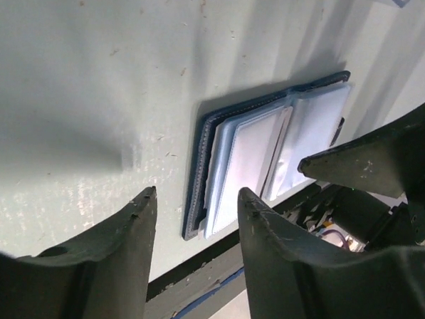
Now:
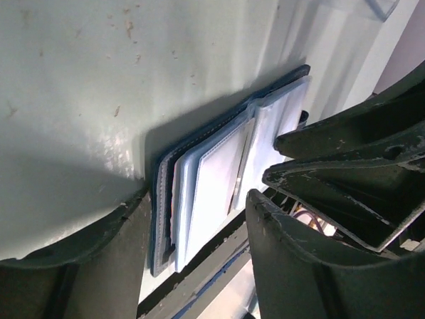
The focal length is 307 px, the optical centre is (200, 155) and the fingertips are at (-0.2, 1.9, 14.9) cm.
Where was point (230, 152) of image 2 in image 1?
[268, 133]
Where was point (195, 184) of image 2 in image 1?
[230, 150]
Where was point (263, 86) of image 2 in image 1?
[304, 82]
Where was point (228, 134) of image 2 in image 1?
[265, 113]
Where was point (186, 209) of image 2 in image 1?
[220, 174]
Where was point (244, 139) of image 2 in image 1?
[282, 126]
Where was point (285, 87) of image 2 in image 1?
[325, 88]
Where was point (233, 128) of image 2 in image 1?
[270, 109]
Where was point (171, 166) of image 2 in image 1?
[214, 128]
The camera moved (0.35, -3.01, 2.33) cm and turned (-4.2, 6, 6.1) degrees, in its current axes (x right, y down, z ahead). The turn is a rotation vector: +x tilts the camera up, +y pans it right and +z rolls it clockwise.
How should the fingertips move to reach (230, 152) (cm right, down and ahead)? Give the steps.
Same point in image 1: (268, 133)
Lens distortion: small
Corrected for the turn = (268, 133) rotated by (4.2, -6, -6.1) degrees = (232, 105)
Disparity in y = 105 - 152 = -47 px
Pixels from centre = 105 - 155 = -50 px
Depth = (focal length * move down - pixels from centre * move ahead) / disparity = (307 * (-3.01) - (-50) * 2.33) / (-47) = (-924.07 - (-116.5)) / (-47) = -807.57 / (-47) = 17.2 cm
Right of the camera = (x - centre x) * depth / focal length = (230 - 200) * 17.2 / 307 = 1.7 cm
Down from the camera = (y - centre y) * depth / focal length = (152 - 155) * 17.2 / 307 = -0.2 cm
Offset = (right, down, depth) - fingertips = (1.7, -0.2, 17.2) - (-0.2, 1.9, 14.9) = (1.9, -2.1, 2.3) cm
Between the fingers? no
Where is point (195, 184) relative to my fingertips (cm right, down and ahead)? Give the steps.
Same point in image 1: (230, 150)
Lens distortion: small
Corrected for the turn = (230, 150) rotated by (4.2, -6, -6.1) degrees = (196, 126)
Disparity in y = 126 - 184 = -58 px
Pixels from centre = 126 - 155 = -29 px
Depth = (focal length * move down - pixels from centre * move ahead) / disparity = (307 * (-3.01) - (-29) * 2.33) / (-58) = (-924.07 - (-67.57)) / (-58) = -856.5 / (-58) = 14.8 cm
Right of the camera = (x - centre x) * depth / focal length = (195 - 200) * 14.8 / 307 = -0.2 cm
Down from the camera = (y - centre y) * depth / focal length = (184 - 155) * 14.8 / 307 = 1.4 cm
Offset = (right, down, depth) - fingertips = (-0.2, 1.4, 14.8) - (-0.2, 1.9, 14.9) = (0.0, -0.5, -0.1) cm
Between the fingers? yes
